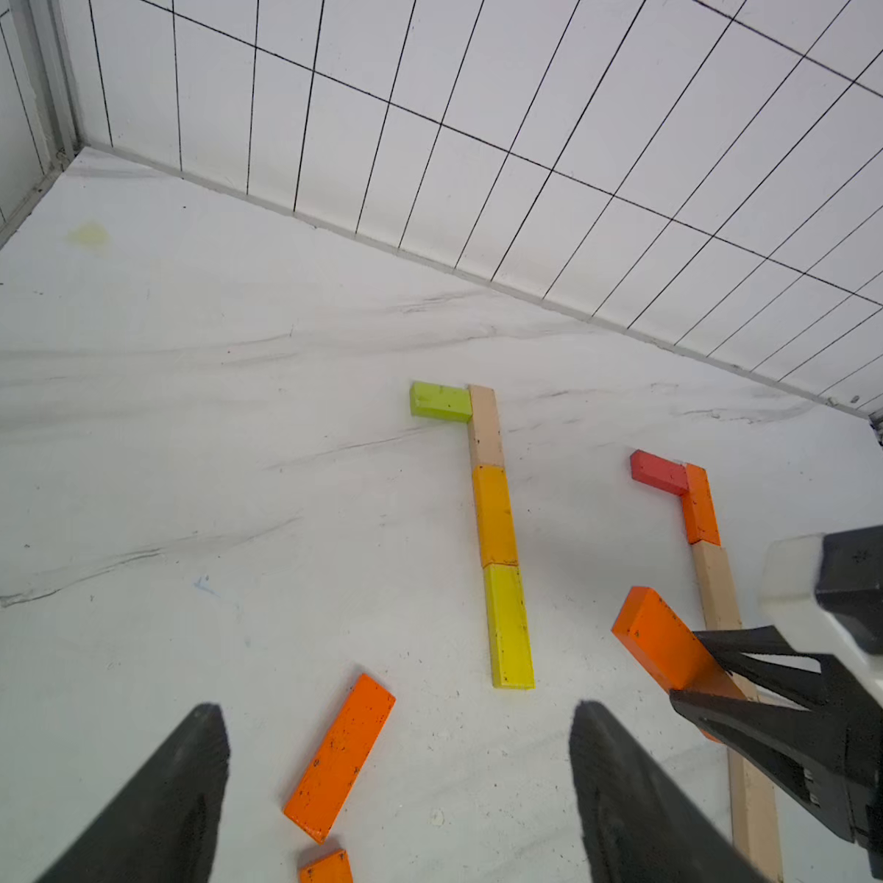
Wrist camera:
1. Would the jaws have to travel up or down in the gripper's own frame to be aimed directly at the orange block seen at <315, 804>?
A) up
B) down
B
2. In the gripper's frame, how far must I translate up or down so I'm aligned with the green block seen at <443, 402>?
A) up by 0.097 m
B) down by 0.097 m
B
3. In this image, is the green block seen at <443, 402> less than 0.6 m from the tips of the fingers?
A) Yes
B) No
A
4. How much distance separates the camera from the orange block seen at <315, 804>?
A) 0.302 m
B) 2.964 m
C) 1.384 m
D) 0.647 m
A
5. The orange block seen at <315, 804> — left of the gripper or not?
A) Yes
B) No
A
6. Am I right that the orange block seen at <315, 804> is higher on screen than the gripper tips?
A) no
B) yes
A
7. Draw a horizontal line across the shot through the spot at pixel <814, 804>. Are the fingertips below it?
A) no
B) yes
A
